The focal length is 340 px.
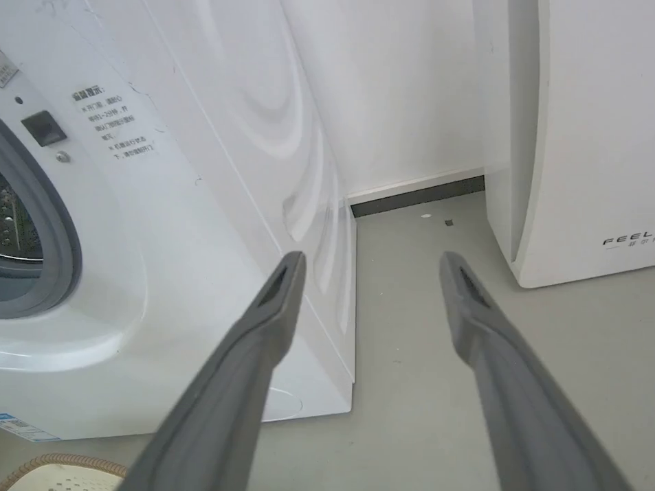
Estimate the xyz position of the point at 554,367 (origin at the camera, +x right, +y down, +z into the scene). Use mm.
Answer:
(326, 176, 451)

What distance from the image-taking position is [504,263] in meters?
0.613

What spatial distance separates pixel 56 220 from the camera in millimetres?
312

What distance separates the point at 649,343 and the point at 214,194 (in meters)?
0.589

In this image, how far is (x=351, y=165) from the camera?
2.599 ft

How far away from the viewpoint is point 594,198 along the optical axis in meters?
0.401

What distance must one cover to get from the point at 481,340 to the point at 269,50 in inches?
19.90

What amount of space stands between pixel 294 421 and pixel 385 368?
0.541 feet

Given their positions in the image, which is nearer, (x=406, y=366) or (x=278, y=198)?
(x=278, y=198)

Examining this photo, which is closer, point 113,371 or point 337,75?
point 113,371

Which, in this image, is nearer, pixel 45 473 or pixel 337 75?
pixel 45 473

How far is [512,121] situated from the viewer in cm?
39.5

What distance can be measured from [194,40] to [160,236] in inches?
6.36

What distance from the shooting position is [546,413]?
5.9cm

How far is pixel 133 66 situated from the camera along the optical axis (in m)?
0.210

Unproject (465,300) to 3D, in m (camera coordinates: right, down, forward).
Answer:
(0.037, 0.015, 0.088)

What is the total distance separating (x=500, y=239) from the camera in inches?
23.22
